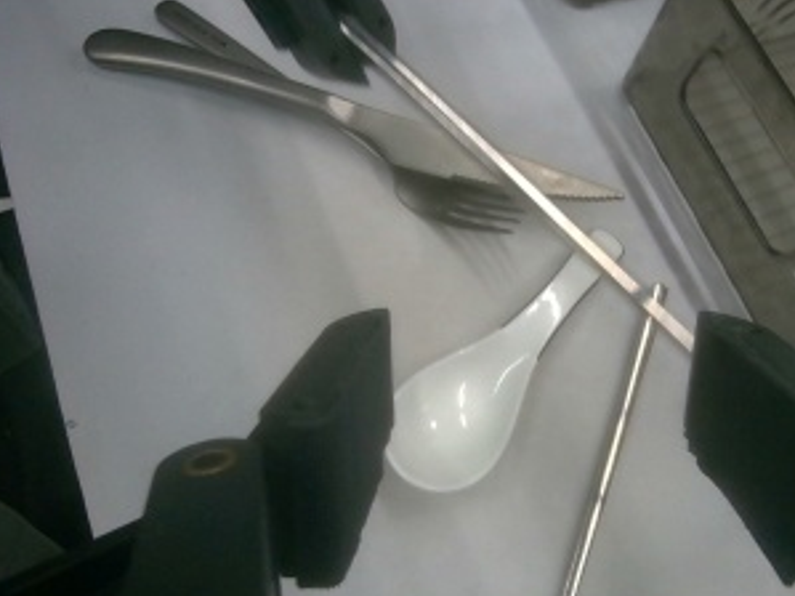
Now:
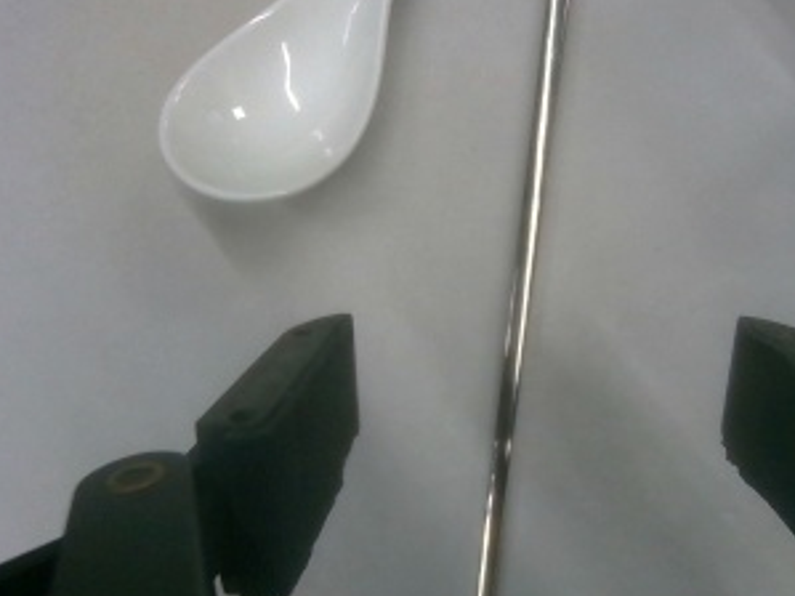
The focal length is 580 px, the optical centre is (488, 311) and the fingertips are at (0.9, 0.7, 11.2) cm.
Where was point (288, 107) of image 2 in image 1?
[461, 426]
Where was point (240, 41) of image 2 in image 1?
[439, 372]
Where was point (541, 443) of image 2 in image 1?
out of view
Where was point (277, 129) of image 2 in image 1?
[454, 441]
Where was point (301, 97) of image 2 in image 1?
[469, 420]
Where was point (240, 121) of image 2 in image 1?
[434, 431]
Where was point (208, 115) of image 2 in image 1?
[415, 424]
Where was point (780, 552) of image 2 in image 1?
out of view
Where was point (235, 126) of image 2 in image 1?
[431, 434]
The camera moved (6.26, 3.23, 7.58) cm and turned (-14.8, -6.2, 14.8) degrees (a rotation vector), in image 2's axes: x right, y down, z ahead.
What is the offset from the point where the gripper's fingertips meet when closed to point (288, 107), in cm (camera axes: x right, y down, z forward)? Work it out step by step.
In image 1: (461, 426)
Lens distortion: small
Without the rotation = (461, 426) rotated by (14.8, 6.2, -14.8) degrees = (534, 271)
Shift in x = 534 - 288 = 246 px
Pixels from centre = 534 - 488 = 46 px
Depth = (focal length * move right - pixels from centre * move ahead) / shift = (580 * 6.26 - 46 * 7.58) / 246 = (3630.8 - 348.68) / 246 = 3282.12 / 246 = 13.3 cm
Right of the camera = (x - centre x) * depth / focal length = (288 - 488) * 13.3 / 580 = -4.6 cm
Down from the camera = (y - centre y) * depth / focal length = (107 - 311) * 13.3 / 580 = -4.7 cm
Offset = (right, down, depth) - fingertips = (-4.6, -4.7, 13.3) - (0.9, 0.7, 11.2) = (-5.5, -5.4, 2.1) cm
Would closing now pinch that exact spot? no
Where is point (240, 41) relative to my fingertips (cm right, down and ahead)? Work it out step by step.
In image 1: (439, 372)
Lens distortion: small
Without the rotation = (439, 372) rotated by (14.8, 6.2, -14.8) degrees = (499, 225)
Shift in x = 499 - 240 = 259 px
Pixels from centre = 499 - 488 = 11 px
Depth = (focal length * move right - pixels from centre * move ahead) / shift = (580 * 6.26 - 11 * 7.58) / 259 = (3630.8 - 83.38) / 259 = 3547.42 / 259 = 13.7 cm
Right of the camera = (x - centre x) * depth / focal length = (240 - 488) * 13.7 / 580 = -5.9 cm
Down from the camera = (y - centre y) * depth / focal length = (41 - 311) * 13.7 / 580 = -6.4 cm
Offset = (right, down, depth) - fingertips = (-5.9, -6.4, 13.7) - (0.9, 0.7, 11.2) = (-6.8, -7.1, 2.5) cm
Would closing now pinch that exact spot? no
